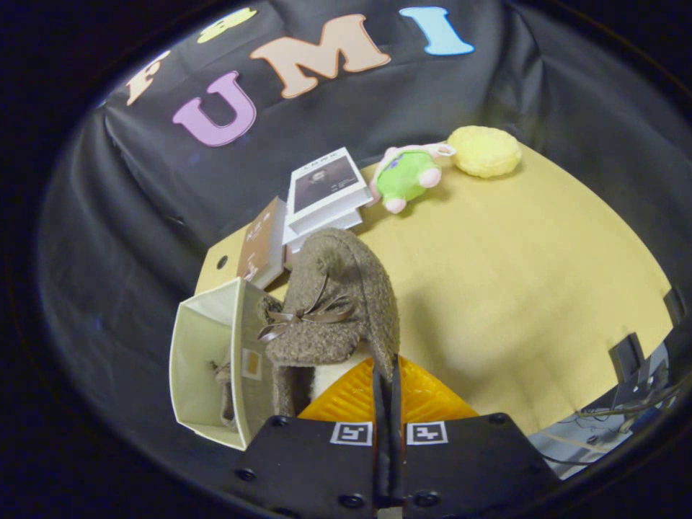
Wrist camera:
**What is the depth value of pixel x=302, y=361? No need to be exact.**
13 cm

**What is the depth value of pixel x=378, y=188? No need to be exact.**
47 cm

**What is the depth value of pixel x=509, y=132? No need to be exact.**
58 cm

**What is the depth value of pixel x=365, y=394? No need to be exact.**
10 cm

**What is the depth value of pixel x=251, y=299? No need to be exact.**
29 cm

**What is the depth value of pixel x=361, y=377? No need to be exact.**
11 cm

